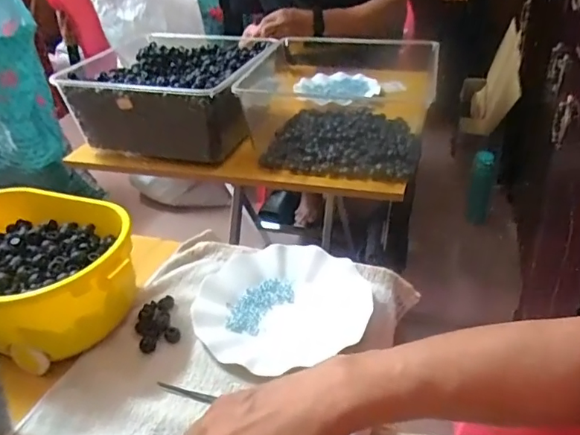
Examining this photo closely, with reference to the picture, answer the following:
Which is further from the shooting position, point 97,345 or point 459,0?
point 459,0

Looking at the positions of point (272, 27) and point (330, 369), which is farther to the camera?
point (272, 27)

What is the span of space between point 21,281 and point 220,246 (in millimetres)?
227

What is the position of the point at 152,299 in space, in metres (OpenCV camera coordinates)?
(-0.152, 0.091, 0.583)

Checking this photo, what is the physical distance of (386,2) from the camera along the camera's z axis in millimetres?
1337

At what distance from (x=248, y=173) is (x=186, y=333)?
36.9 centimetres

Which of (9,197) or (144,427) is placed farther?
(9,197)

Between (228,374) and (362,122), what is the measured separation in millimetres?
621

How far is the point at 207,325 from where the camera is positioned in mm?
532

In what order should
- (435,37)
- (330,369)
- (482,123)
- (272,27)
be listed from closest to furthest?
1. (330,369)
2. (272,27)
3. (482,123)
4. (435,37)

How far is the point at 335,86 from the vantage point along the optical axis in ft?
3.803

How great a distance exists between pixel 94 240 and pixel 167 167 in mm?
326

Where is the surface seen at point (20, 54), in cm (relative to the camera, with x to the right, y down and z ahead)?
(-71.7, -43.6, 142.5)

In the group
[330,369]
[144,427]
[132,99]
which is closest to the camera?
[330,369]

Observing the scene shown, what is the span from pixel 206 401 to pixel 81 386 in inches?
4.82

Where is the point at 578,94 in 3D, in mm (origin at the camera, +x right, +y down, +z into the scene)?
(441, -188, 763)

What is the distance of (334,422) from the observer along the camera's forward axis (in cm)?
34.9

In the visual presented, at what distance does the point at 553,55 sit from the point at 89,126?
993 mm

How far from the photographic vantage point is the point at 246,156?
2.876ft

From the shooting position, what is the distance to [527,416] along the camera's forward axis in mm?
361

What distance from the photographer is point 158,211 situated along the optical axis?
5.742 ft

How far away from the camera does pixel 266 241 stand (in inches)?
58.06

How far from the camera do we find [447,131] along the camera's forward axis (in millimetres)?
1784
